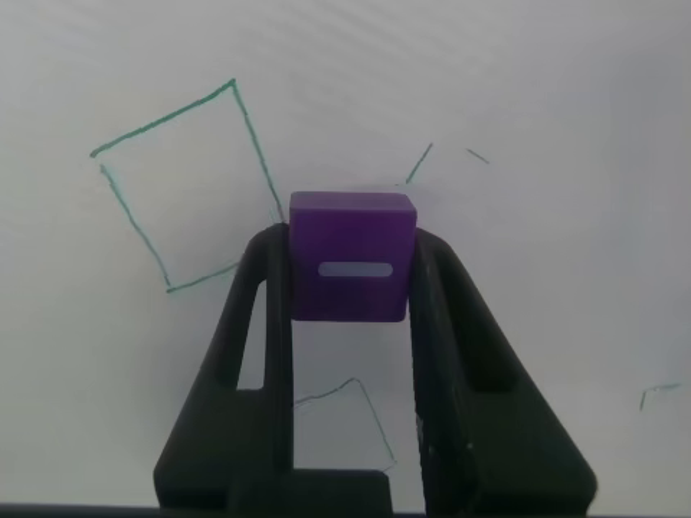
Input: For this image, determine the depth of the spot at [195, 81]. Report lengths in cm. Tell me briefly.
Output: Depth: 12.5cm.
Input: From this vantage point, how far off is the spot at [219, 226], in cm? Answer in a sentence.
Output: The depth is 14.3cm.
Input: Distance from camera to the spot at [575, 354]: does it exceed 24cm? Return a boolean.
Output: false
Input: Is the spot at [228, 482] or the spot at [588, 238] the nearer one? Answer in a sentence.
Output: The spot at [228, 482] is closer to the camera.
